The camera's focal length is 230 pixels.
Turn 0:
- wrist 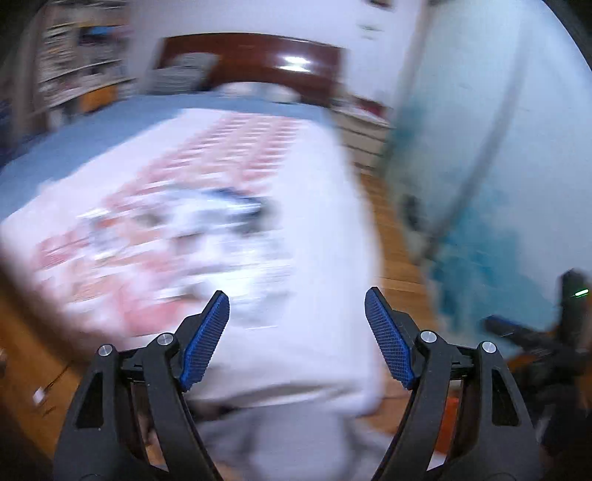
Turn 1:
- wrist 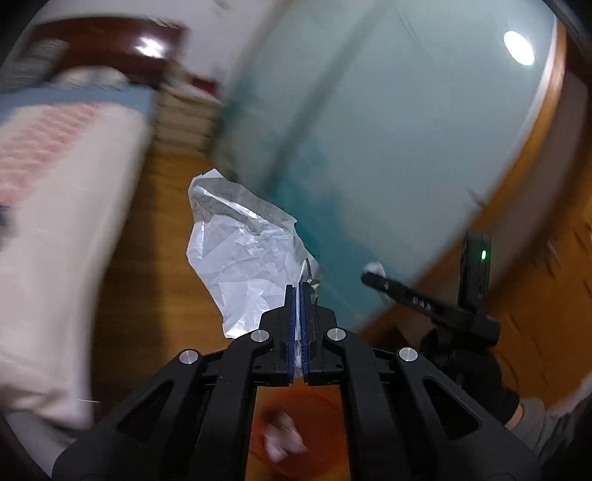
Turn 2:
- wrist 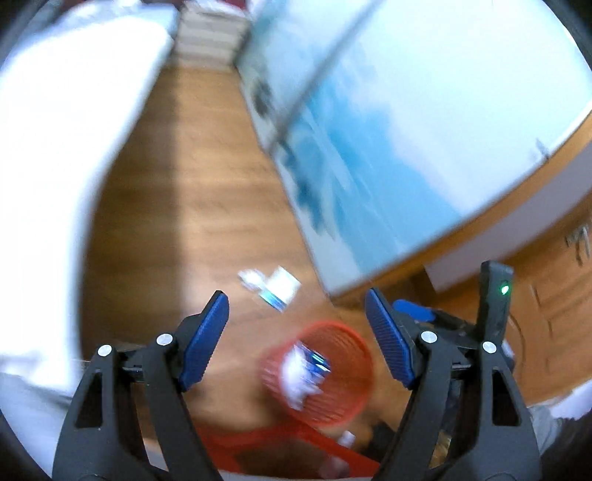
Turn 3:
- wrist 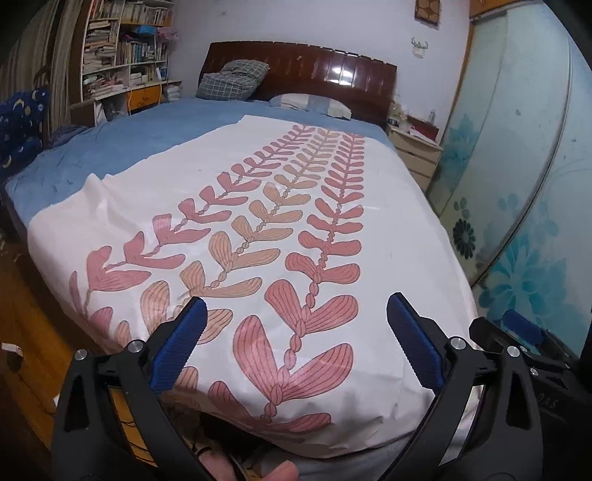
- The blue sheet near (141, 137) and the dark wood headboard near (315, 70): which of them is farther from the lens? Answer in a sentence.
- Measured from the camera, the farther of the blue sheet near (141, 137) and the dark wood headboard near (315, 70) is the dark wood headboard.
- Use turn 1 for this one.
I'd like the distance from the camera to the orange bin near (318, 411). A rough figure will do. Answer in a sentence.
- Along the camera's viewing axis, the orange bin near (318, 411) is 53 cm out.
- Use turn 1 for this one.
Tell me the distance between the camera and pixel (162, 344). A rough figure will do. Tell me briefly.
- Pixel (162, 344) has a depth from the camera of 62 cm.
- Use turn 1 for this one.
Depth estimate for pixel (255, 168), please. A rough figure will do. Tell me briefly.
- Pixel (255, 168) is at a depth of 119 cm.
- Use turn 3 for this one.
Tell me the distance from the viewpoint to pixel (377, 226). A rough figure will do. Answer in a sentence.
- Relative to the camera, pixel (377, 226) sits at a depth of 42 cm.
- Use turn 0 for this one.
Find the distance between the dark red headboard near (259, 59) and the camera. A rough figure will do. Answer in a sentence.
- The photo places the dark red headboard near (259, 59) at a depth of 153 cm.
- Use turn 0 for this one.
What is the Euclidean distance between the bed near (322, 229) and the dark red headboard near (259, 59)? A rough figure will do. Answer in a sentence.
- Between the bed near (322, 229) and the dark red headboard near (259, 59), the distance is 194 cm.
